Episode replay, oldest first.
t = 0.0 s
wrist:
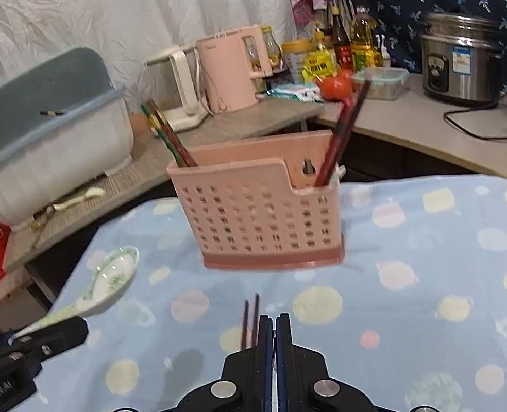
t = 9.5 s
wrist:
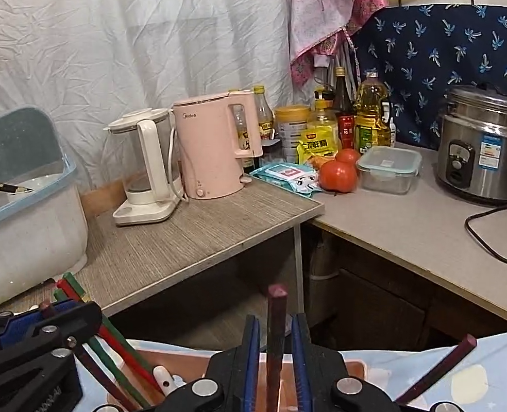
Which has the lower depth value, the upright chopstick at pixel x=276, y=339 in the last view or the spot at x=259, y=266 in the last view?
the upright chopstick at pixel x=276, y=339 in the last view

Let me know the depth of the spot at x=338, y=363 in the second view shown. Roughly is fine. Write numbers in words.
eight centimetres

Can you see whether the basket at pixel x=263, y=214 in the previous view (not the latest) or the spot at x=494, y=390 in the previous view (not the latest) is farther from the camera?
the basket at pixel x=263, y=214 in the previous view (not the latest)

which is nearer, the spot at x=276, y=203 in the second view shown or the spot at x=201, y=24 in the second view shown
the spot at x=276, y=203 in the second view shown

